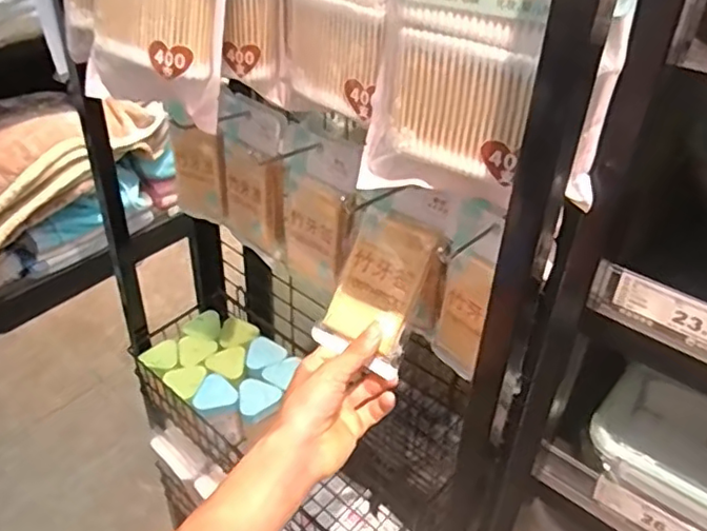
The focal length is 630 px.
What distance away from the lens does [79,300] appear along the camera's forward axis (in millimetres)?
1969

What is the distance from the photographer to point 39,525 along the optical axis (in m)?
1.461

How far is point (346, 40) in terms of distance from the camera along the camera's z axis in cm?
40.8

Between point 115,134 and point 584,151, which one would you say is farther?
point 115,134

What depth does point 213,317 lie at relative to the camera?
831 millimetres

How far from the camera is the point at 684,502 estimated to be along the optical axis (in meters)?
0.586

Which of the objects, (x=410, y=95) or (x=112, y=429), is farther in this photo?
(x=112, y=429)

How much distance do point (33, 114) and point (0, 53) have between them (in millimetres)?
243

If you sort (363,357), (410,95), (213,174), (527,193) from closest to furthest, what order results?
(527,193)
(410,95)
(363,357)
(213,174)

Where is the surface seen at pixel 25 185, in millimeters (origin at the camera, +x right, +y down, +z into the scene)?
(-911, -221, 1706)

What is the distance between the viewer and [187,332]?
31.77 inches

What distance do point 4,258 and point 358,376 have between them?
159.9cm

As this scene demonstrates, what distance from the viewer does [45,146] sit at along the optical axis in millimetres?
1720

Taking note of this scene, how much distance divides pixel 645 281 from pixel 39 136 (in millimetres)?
1672

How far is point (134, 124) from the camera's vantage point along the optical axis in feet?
6.167

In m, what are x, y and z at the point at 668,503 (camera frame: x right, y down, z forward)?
(0.283, 0.214, 0.590)

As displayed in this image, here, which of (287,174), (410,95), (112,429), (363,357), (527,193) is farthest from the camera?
(112,429)

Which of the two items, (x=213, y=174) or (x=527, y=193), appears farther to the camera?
(x=213, y=174)

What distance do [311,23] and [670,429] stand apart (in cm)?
56.3

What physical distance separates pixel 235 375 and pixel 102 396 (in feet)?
3.760

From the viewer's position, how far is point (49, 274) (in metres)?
1.923

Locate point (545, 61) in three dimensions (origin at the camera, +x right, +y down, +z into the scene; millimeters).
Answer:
(85, -90, 284)

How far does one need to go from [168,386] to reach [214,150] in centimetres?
28.1
